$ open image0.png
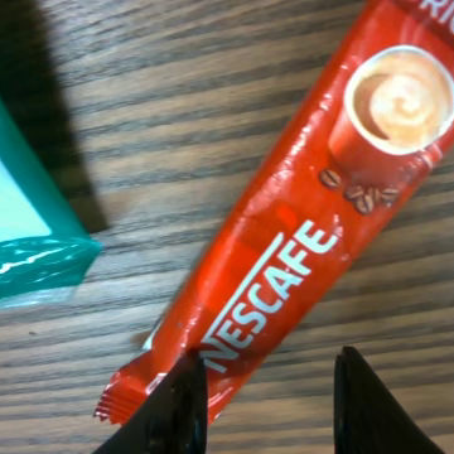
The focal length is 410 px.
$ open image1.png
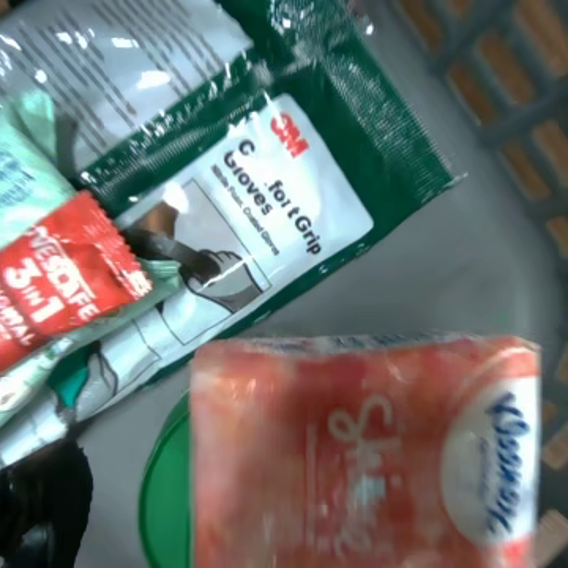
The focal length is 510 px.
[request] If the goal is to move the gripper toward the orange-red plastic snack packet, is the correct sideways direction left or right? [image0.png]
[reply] Right
